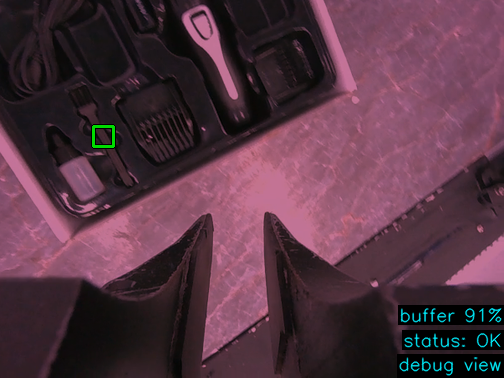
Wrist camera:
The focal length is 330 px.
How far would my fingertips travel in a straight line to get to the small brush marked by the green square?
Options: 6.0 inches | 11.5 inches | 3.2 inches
6.0 inches
